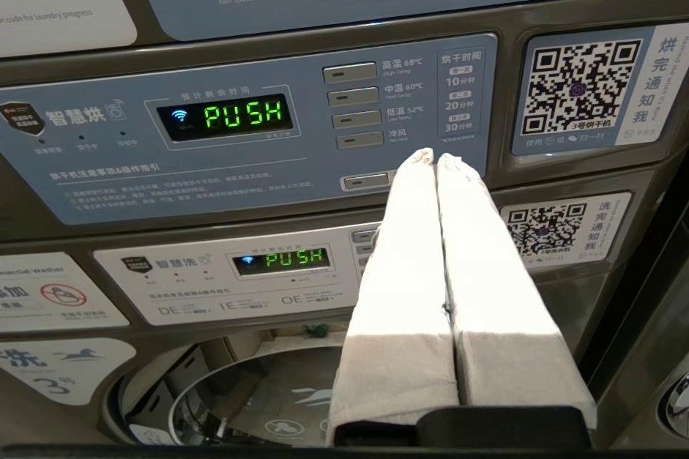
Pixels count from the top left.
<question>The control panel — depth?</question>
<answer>10.5 inches</answer>
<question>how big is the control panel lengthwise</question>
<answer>10.9 inches</answer>
